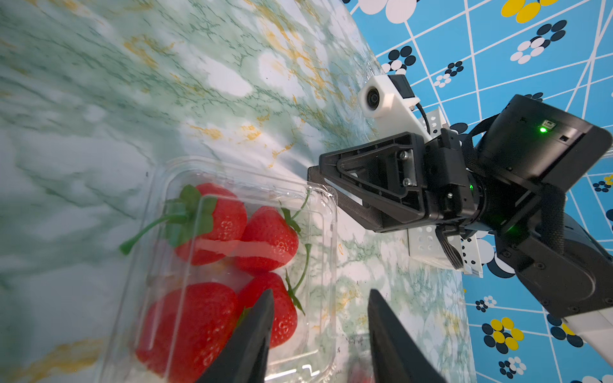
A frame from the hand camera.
Q1. Tell me if the shiny red strawberry near x=269, y=229 would slide into a 3.4 in opening without touching the sides.
(A) Yes
(B) No
A1. A

Q2. How far does the camera sit from the container?
(A) 5 in
(B) 9 in
(C) 1 in
(D) 2 in
A2. A

Q3. What is the depth value of the shiny red strawberry near x=269, y=229?
(A) 1 in
(B) 5 in
(C) 2 in
(D) 3 in
A3. B

